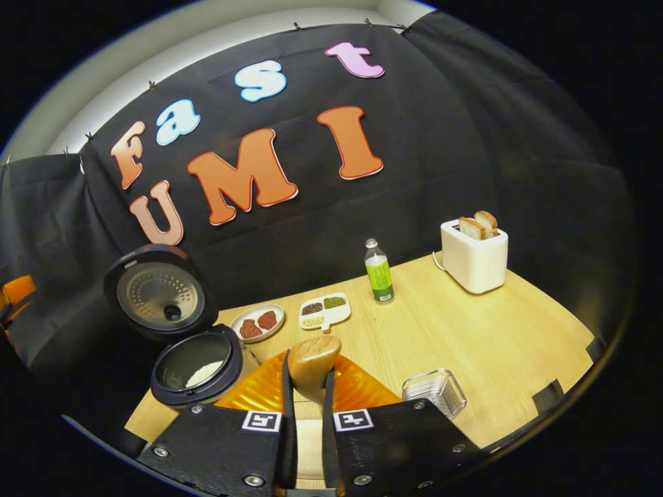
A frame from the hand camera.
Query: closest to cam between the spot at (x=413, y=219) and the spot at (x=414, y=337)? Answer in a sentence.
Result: The spot at (x=414, y=337) is closer to the camera.
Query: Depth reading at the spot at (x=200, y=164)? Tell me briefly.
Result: 26.7 in, roughly.
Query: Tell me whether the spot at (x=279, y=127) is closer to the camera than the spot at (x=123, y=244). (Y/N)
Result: Y.
